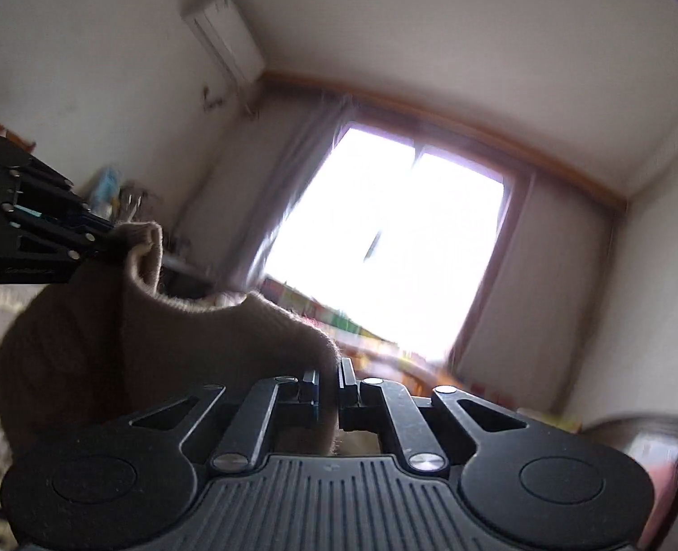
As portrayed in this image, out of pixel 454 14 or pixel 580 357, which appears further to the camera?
pixel 580 357

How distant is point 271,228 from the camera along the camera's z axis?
208.0 centimetres

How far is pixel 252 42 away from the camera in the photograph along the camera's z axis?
198.2 centimetres

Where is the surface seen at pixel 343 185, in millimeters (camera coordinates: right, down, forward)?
(36, -620, 2263)

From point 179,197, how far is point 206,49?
1172mm

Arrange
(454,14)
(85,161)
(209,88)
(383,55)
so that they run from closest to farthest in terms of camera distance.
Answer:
1. (454,14)
2. (85,161)
3. (383,55)
4. (209,88)

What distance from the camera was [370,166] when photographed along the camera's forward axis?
2.269m

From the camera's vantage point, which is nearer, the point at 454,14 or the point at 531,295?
the point at 454,14

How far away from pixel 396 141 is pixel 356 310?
1.254 meters

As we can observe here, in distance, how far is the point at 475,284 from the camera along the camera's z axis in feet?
6.343

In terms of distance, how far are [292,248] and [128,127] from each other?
4.582 ft

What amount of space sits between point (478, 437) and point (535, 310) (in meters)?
2.070

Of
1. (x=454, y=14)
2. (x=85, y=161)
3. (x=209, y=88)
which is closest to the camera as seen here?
(x=454, y=14)

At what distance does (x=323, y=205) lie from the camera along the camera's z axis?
2253mm

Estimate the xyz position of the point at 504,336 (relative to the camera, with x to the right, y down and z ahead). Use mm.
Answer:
(973, 350, 1773)

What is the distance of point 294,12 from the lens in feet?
5.524

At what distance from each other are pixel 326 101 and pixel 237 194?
3.220ft

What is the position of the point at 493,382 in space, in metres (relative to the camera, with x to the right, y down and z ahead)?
(0.897, 0.610, 1.723)

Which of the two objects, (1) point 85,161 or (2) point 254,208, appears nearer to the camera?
(1) point 85,161

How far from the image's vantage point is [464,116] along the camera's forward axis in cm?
201.8

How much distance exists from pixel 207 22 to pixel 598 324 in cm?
308.2

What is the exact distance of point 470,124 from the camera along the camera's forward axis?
2.031 m

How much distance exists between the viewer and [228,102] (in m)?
2.343
